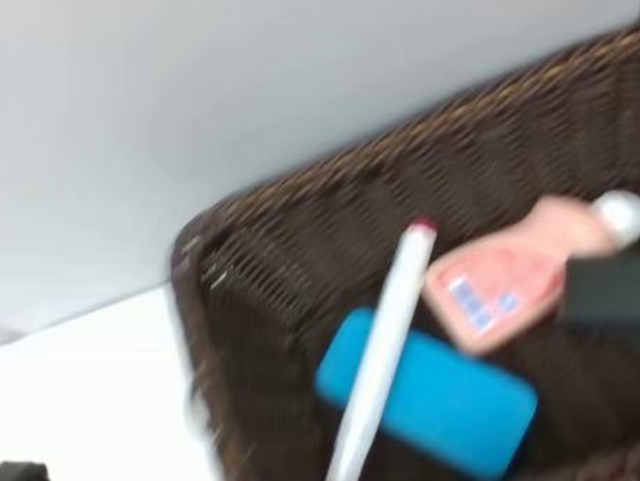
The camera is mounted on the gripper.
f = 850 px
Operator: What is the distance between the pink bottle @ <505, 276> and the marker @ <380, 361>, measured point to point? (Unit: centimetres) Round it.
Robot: 8 cm
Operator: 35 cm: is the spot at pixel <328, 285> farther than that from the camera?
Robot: Yes
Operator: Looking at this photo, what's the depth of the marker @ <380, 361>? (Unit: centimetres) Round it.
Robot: 42 cm
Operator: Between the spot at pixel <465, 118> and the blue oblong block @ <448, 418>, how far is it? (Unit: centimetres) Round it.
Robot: 15 cm
